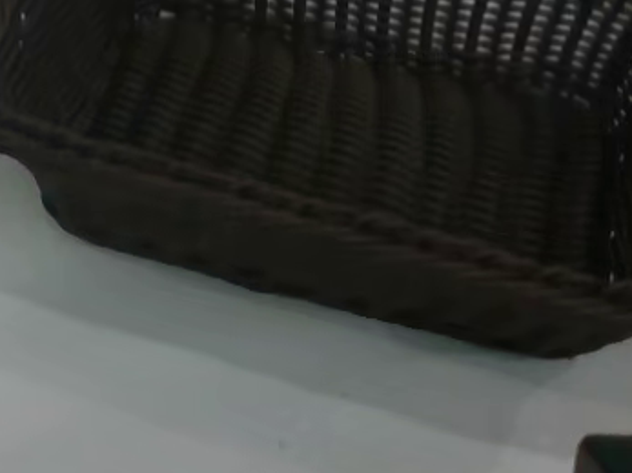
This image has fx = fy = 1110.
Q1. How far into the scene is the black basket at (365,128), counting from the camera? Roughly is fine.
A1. 54 cm

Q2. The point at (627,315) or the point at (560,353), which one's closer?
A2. the point at (627,315)

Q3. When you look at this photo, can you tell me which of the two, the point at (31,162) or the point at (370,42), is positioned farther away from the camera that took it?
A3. the point at (370,42)

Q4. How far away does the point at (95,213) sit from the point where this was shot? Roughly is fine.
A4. 46 cm

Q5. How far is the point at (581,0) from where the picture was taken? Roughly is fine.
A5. 52 cm

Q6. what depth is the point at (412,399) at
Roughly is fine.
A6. 48 cm

